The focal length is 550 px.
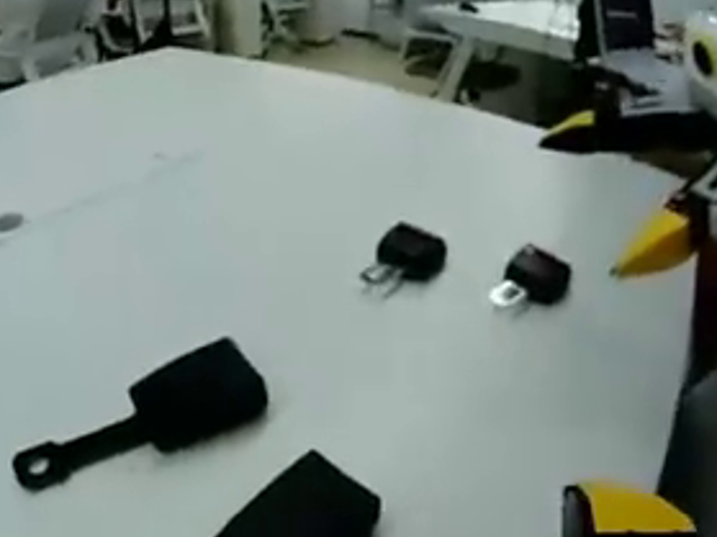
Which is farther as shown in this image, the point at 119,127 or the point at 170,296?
the point at 119,127

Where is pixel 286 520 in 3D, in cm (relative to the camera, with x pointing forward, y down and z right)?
(23.5, 11.9, -2.9)

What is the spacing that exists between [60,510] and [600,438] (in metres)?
0.328

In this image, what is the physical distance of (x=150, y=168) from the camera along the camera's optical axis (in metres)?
0.605

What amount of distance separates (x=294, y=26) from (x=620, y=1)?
4.072m

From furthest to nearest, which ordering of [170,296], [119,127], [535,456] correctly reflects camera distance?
1. [119,127]
2. [170,296]
3. [535,456]

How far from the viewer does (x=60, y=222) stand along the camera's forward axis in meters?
0.487

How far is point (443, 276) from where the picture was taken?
0.463m

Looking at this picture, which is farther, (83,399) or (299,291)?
(299,291)

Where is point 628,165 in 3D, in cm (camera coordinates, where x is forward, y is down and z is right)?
(71.7, -13.8, 40.1)

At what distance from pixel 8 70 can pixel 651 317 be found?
101.26 inches

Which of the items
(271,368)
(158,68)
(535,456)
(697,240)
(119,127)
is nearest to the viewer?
(697,240)

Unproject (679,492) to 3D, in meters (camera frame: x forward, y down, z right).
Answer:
(0.296, 0.149, 0.221)

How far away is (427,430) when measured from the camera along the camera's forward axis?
325mm

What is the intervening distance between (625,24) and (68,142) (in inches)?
38.62

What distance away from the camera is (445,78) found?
2360 mm

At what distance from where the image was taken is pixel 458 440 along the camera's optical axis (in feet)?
1.049

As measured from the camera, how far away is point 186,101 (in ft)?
2.688

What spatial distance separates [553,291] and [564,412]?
0.123 metres

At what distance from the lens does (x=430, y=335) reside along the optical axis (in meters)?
0.399

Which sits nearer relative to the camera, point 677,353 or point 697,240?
point 697,240

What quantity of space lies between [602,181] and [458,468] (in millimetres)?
497

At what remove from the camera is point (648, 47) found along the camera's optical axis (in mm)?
961
